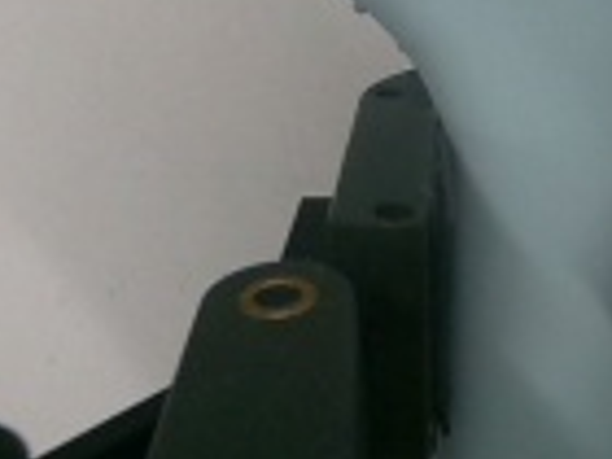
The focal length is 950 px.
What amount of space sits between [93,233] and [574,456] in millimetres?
126

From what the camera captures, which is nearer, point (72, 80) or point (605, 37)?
point (605, 37)

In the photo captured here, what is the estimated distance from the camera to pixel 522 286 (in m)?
0.09

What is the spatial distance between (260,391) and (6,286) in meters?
0.14

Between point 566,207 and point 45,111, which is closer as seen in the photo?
point 566,207

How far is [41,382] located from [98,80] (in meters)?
0.06

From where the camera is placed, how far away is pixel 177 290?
7.22 inches

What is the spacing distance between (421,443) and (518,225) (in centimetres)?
2.1

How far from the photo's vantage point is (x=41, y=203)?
0.20 metres

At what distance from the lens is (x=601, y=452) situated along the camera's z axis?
0.272 feet

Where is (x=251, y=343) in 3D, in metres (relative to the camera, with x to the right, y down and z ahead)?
(-0.003, 0.008, 0.069)

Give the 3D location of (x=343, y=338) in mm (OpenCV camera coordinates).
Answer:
(3, 8, 69)

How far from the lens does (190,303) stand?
0.597 ft

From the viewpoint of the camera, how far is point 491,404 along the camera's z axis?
0.09 meters

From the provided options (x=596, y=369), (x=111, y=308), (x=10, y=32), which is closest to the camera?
(x=596, y=369)

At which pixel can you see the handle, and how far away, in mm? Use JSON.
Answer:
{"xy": [552, 325], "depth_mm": 85}

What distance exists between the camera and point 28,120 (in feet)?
0.67

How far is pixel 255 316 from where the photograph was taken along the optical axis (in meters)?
0.07
